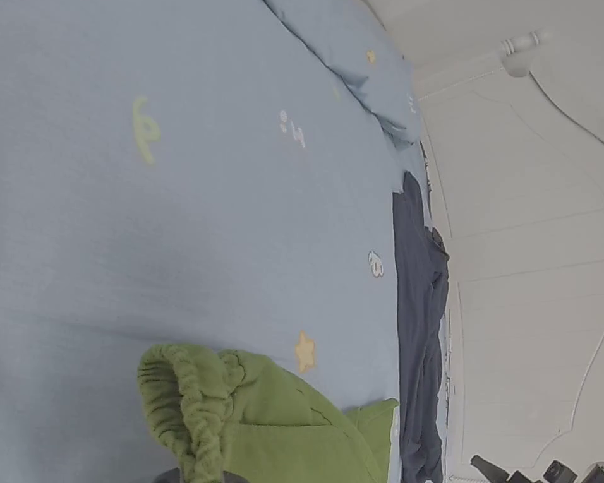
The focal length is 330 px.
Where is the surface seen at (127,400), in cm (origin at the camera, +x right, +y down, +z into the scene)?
(-8.8, 8.2, 14.0)

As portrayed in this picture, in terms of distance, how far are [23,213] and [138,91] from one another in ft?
0.403

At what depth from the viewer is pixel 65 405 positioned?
112 millimetres

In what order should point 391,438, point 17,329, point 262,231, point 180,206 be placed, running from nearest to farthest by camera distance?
1. point 17,329
2. point 180,206
3. point 262,231
4. point 391,438

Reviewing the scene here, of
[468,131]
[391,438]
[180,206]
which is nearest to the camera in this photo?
[180,206]

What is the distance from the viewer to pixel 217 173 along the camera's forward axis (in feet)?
0.814

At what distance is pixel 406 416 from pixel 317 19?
0.641 metres

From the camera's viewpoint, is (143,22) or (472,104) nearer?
(143,22)

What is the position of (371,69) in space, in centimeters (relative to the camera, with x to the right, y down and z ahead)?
(14.3, -32.3, 61.9)

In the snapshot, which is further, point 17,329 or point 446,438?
point 446,438

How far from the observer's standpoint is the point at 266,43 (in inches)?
15.42

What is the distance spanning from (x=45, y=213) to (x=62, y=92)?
79mm

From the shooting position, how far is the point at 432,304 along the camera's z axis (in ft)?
2.190

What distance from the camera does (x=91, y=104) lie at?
16.7cm

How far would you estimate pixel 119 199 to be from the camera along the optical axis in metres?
0.169

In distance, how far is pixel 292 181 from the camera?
1.126ft

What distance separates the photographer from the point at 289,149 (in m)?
0.356

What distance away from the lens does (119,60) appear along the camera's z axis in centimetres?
19.4

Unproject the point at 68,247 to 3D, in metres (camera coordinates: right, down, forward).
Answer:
(-0.114, -0.001, 0.136)

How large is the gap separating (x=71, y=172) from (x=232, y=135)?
0.504 ft

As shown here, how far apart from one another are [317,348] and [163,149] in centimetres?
22.3

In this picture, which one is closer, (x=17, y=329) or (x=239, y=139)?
(x=17, y=329)

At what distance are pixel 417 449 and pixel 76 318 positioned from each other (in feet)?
1.932
